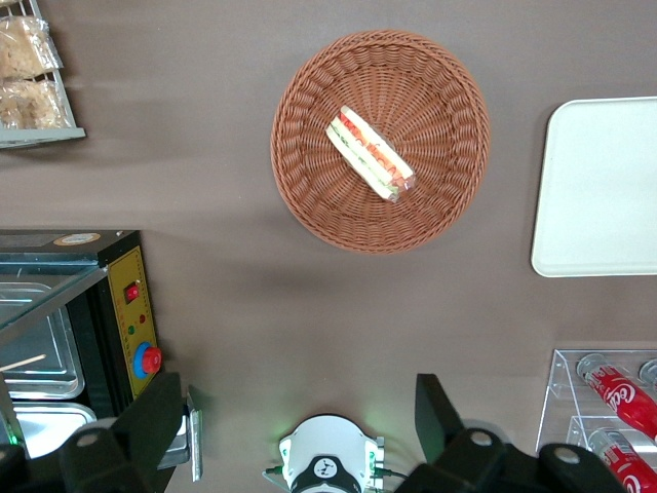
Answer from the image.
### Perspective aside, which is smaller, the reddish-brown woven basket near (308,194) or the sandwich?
The sandwich.

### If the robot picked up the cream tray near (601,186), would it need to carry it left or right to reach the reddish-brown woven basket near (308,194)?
Left.

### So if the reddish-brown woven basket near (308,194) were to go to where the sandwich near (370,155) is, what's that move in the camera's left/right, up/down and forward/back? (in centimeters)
Right: 8.2 cm / up: 3.6 cm / back: 8.9 cm.

